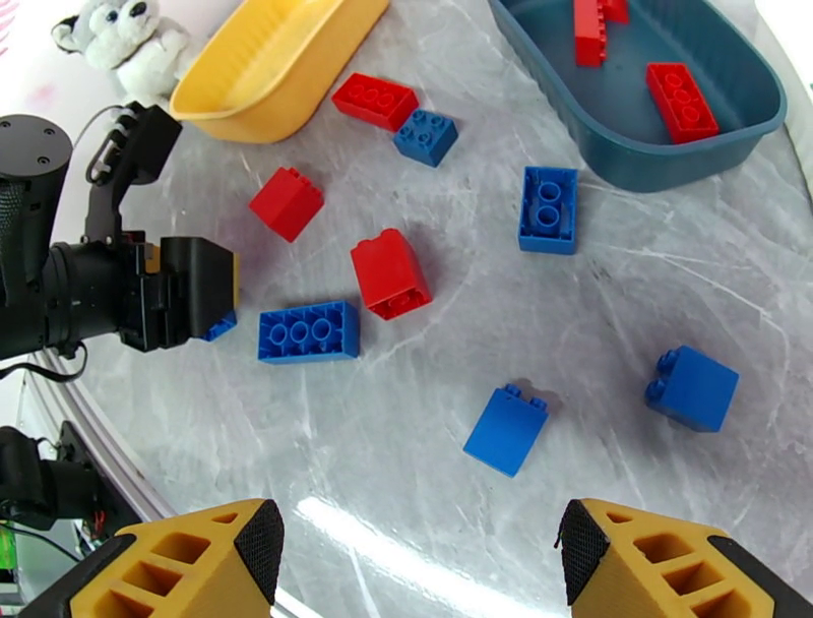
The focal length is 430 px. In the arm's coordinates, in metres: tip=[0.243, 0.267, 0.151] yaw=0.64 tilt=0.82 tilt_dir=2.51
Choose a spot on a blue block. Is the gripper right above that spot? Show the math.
Blue block: at (506, 432)
Going straight down, the gripper lands at: (501, 473)
Error right in the picture: about 0.006 m
Error up in the picture: about 0.023 m
Picture right, in the arm's axes = (cos(yaw), sin(yaw)) = (cos(0.64), sin(0.64)) = (0.802, 0.597)
Picture up, in the arm's axes = (-sin(yaw), cos(yaw)) = (-0.597, 0.802)
Move = error right * picture right + error up * picture up = 0.006 * (0.802, 0.597) + 0.023 * (-0.597, 0.802) = (-0.009, 0.022) m
New position = tip + move = (0.243, 0.267) + (-0.009, 0.022) = (0.234, 0.289) m
Length of the move = sqrt((-0.009)^2 + 0.022^2) = 0.024 m
Lined up (within 0.02 m)? 0.024 >= 0.02, so no
